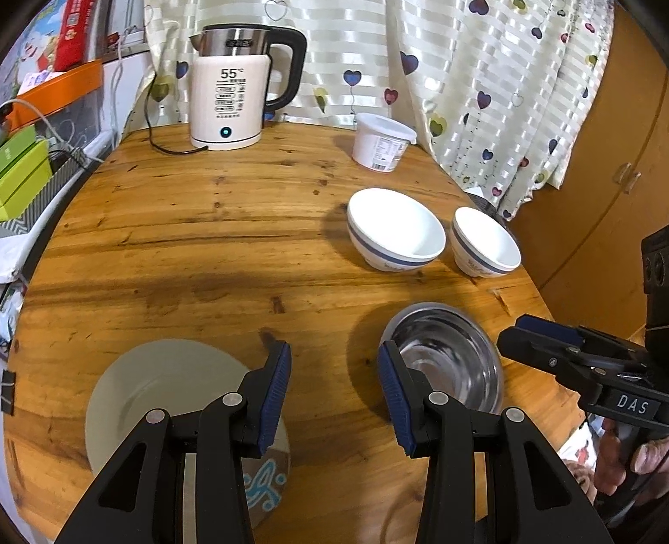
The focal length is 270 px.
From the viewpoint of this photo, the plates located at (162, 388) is 149 millimetres away.
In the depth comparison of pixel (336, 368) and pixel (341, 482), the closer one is pixel (341, 482).
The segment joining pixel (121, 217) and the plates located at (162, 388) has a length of 249 millimetres.
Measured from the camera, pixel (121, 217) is 261 millimetres away.
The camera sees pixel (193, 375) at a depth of 159 millimetres.
